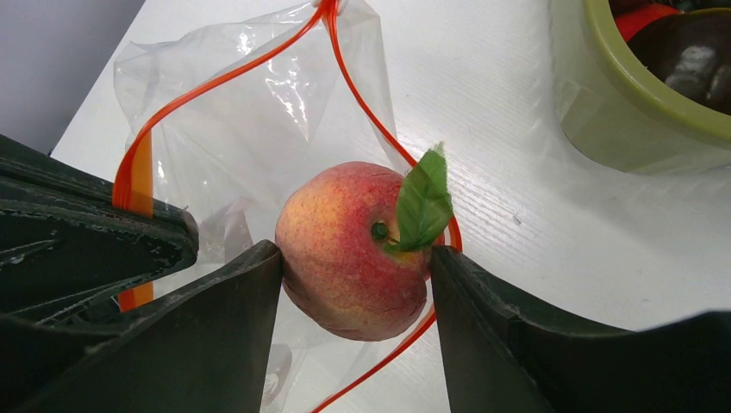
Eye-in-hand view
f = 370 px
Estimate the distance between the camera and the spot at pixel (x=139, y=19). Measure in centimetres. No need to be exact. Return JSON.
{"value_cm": 45}
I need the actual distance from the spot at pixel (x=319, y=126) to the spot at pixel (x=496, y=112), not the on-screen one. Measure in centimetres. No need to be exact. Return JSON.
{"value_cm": 17}
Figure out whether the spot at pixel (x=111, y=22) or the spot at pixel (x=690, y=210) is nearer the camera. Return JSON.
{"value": "spot at pixel (x=690, y=210)"}
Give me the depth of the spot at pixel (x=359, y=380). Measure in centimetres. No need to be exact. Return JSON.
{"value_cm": 33}
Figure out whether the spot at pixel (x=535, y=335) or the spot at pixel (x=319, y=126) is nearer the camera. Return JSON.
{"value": "spot at pixel (x=535, y=335)"}
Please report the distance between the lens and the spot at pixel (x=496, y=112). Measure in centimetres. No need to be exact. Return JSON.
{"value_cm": 33}
